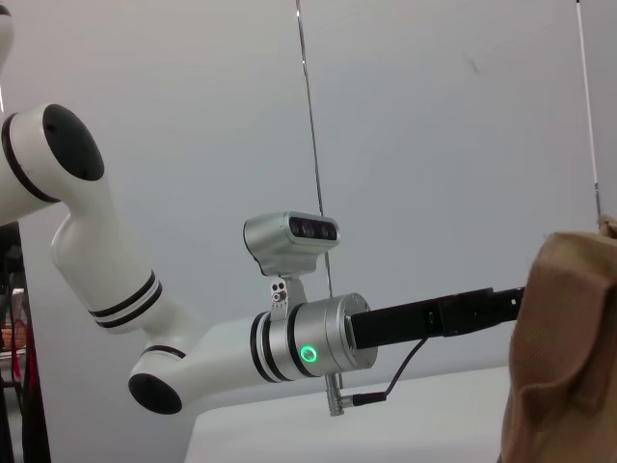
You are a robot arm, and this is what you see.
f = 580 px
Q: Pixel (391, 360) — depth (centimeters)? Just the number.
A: 90.6
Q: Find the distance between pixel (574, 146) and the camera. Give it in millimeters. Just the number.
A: 850
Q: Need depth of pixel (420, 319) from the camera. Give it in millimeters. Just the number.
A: 503
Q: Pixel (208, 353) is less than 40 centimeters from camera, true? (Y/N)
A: N
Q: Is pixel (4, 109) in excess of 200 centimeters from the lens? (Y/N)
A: N
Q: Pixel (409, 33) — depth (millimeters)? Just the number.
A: 846
